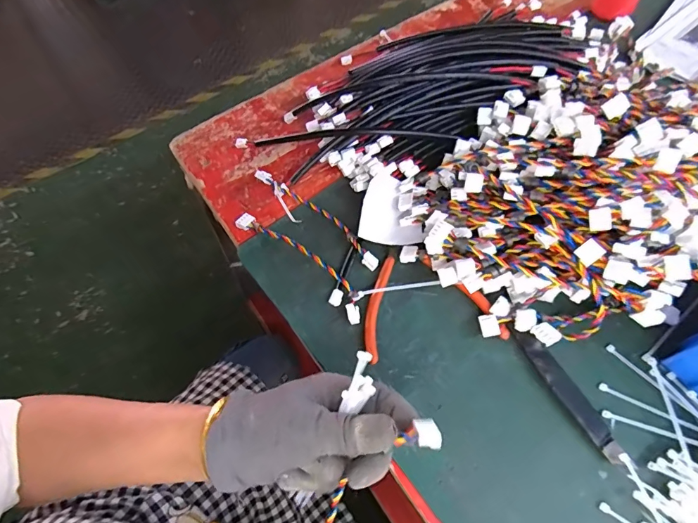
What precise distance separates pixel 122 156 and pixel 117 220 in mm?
258

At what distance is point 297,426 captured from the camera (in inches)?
10.95

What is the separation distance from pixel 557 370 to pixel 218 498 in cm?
39.9

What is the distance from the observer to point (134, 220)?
1.351 metres

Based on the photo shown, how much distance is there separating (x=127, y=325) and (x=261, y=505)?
33.46 inches

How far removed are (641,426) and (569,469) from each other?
6.6 cm

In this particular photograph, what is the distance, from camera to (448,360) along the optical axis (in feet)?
1.213

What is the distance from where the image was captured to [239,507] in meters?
0.502

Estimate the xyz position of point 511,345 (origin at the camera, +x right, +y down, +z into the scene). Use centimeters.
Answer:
(13.7, 7.2, 37.3)

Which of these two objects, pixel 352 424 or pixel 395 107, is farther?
pixel 395 107

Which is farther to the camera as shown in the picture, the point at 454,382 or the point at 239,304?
the point at 239,304

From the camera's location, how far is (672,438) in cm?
33.6

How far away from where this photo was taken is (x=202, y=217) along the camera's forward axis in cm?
134.0

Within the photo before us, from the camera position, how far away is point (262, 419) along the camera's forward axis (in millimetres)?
284

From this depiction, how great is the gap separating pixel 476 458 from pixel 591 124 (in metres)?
0.298

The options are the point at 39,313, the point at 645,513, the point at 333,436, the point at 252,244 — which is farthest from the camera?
the point at 39,313

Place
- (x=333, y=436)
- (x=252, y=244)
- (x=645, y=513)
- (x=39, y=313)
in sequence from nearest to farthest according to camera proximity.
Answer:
(x=333, y=436) < (x=645, y=513) < (x=252, y=244) < (x=39, y=313)

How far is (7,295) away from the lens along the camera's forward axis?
1.179m

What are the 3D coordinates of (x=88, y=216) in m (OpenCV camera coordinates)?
(-0.885, -0.152, 1.336)

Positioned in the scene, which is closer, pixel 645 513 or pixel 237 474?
pixel 237 474

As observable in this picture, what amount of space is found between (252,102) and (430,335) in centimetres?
35.8

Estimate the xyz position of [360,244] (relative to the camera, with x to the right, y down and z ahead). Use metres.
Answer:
(0.010, -0.017, 0.414)

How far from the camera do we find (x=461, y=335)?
38.0cm
